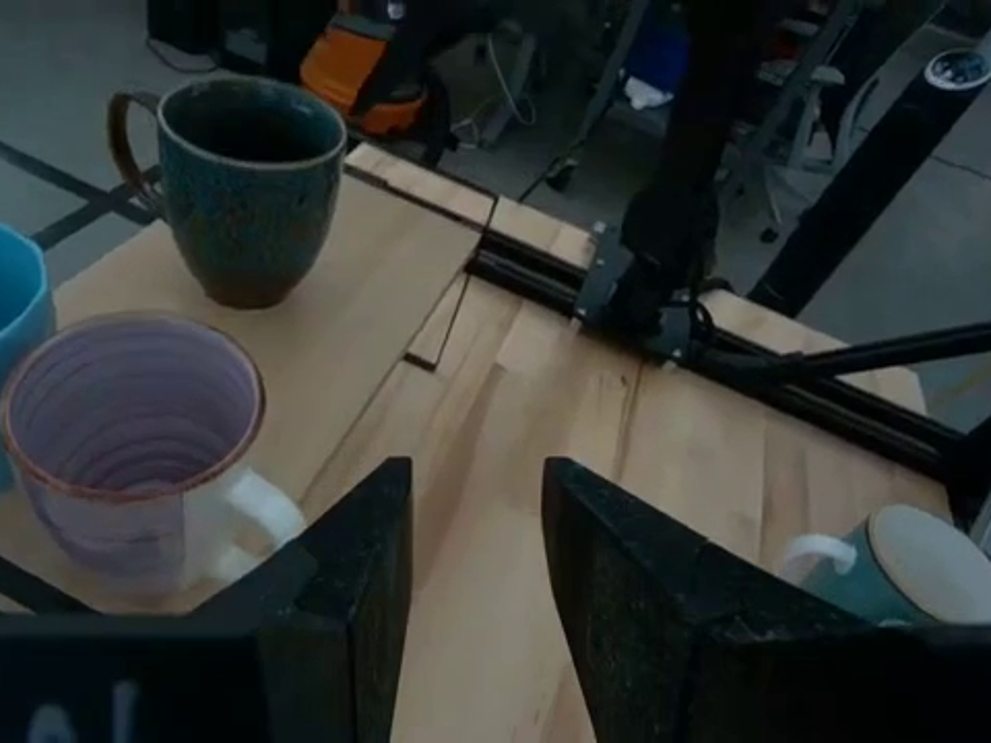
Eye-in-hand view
Could you estimate how far the lilac mug at x=135, y=446 is from the fingertips of the gripper?
A. 13.7 cm
B. 21.6 cm
C. 34.1 cm
D. 8.7 cm
B
